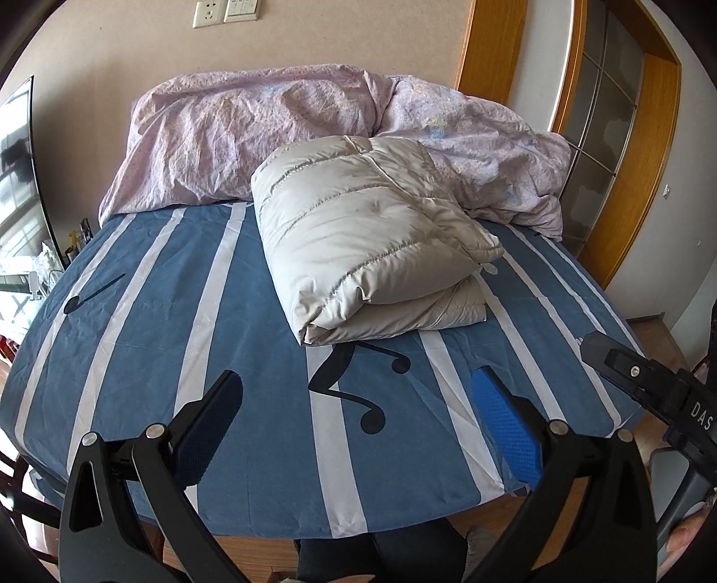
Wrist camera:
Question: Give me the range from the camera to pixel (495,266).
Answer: approximately 18.6 in

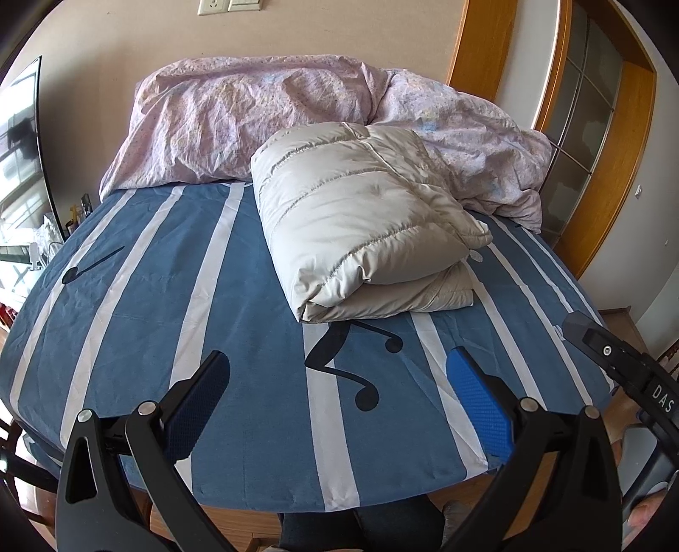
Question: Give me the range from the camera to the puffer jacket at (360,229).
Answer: approximately 9.4 in

